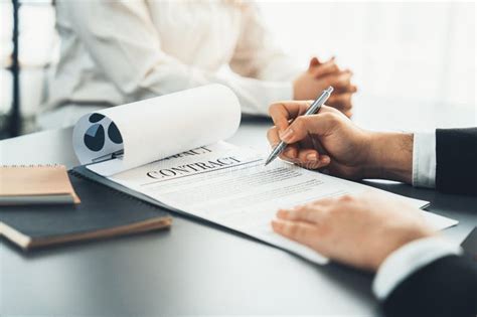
<question>wondering how long the contract document located at (x=231, y=184) is</question>
<answer>0.332 m, roughly.</answer>
<question>Depth reading at the contract document located at (x=231, y=184)?</question>
<answer>It's roughly 0.881 m from the lens.</answer>
<question>depth from camera for the silver pen located at (x=308, y=113)</question>
<answer>0.991 m.</answer>
